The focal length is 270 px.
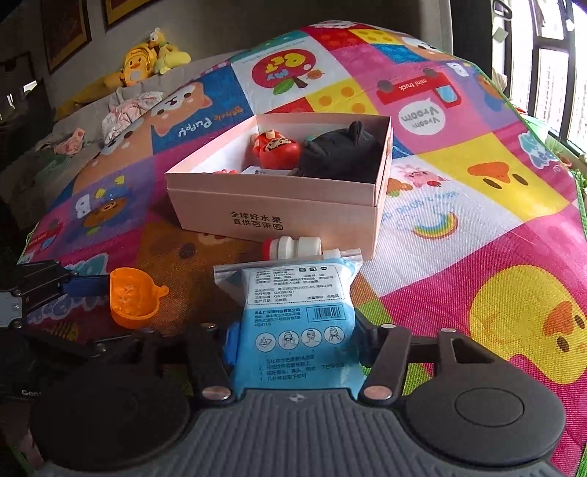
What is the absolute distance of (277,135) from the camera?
0.346m

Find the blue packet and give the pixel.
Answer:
(298, 322)

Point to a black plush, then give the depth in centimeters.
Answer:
[338,156], 24.4 centimeters

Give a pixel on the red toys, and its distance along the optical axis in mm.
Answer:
(274, 148), 318 mm

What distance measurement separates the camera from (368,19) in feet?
2.918

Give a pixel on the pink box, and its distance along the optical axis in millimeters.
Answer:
(279, 205), 216 millimeters

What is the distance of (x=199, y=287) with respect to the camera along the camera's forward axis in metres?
0.216

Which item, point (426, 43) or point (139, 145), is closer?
point (139, 145)

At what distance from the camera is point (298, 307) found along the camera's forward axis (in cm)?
12.2

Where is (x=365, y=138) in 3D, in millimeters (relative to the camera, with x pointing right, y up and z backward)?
(68, 109, -251)

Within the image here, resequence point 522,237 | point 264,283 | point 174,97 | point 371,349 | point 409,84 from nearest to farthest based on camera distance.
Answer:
point 371,349 → point 264,283 → point 522,237 → point 409,84 → point 174,97

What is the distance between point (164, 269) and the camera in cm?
23.8

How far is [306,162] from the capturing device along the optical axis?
264 millimetres

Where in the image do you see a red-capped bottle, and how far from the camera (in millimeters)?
(293, 247), 208 millimeters

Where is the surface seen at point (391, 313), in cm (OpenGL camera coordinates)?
(6.5, -4.6, -17.8)

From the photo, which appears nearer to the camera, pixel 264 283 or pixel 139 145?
pixel 264 283

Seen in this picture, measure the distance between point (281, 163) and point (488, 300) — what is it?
0.262 m

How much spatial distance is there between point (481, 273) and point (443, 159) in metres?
0.236

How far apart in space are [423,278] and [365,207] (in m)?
0.073

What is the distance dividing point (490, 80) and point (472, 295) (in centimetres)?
53.5

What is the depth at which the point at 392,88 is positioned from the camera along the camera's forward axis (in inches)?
16.07

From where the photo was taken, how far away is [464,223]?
234 mm
